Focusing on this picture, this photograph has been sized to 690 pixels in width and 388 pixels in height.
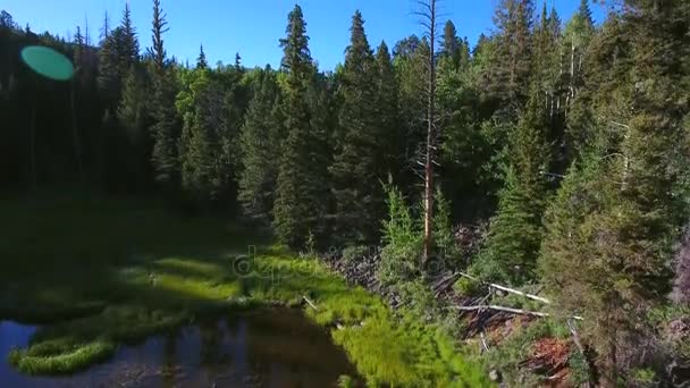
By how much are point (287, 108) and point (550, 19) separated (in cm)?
3852

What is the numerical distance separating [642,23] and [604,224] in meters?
11.9

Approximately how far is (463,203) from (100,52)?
65288 mm

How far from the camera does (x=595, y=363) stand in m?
13.4

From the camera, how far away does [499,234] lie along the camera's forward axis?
22.3 meters

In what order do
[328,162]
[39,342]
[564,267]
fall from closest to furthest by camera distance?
1. [564,267]
2. [39,342]
3. [328,162]

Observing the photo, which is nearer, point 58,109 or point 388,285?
point 388,285

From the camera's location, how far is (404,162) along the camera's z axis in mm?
33656

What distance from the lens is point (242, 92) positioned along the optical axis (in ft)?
225

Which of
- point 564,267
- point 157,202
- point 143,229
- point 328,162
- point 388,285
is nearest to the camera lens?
point 564,267

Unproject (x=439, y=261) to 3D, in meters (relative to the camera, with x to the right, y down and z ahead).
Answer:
(4.87, 3.47, 25.45)

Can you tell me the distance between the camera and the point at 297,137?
113 ft

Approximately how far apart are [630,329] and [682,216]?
606cm

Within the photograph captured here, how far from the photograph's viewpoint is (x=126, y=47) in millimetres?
79000

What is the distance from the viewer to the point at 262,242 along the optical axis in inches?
1505

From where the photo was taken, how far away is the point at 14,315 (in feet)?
84.0

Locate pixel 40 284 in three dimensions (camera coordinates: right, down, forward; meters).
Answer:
(-18.54, 5.49, 30.11)

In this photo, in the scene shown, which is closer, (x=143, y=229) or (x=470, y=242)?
(x=470, y=242)

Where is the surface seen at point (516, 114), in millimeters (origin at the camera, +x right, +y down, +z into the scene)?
(11445, -5326, 32938)

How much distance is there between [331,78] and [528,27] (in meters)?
41.5

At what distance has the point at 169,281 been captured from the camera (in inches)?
1196

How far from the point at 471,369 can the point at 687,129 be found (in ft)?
35.6

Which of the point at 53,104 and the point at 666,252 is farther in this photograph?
the point at 53,104
